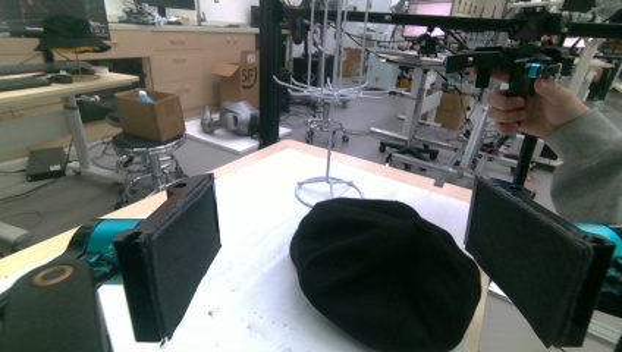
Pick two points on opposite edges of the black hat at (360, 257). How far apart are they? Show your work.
Physical size ≈ 22.1 cm
Edge pixels: (302, 218), (465, 329)
Apparent size = √((465 - 302)² + (329 - 218)²) = 197 px
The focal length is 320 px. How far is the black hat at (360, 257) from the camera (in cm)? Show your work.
Depth = focal length × physical size / apparent size = 320 × 22.1 / 197 = 35.9 cm
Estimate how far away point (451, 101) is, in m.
3.636
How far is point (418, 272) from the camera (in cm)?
34.4
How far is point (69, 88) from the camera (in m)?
1.420
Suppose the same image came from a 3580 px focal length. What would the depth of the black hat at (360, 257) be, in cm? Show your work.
Depth = focal length × physical size / apparent size = 3580 × 22.1 / 197 = 401.6 cm
